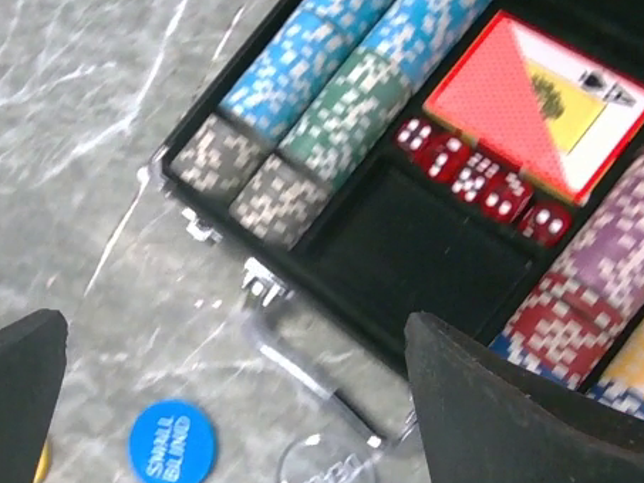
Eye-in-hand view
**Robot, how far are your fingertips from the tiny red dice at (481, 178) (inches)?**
8 inches

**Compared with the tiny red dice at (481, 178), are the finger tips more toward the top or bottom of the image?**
Bottom

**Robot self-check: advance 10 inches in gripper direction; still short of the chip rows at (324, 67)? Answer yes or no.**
No

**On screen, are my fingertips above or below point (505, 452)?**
Above

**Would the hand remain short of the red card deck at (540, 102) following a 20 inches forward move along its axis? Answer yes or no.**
No

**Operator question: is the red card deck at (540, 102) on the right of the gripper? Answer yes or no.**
Yes

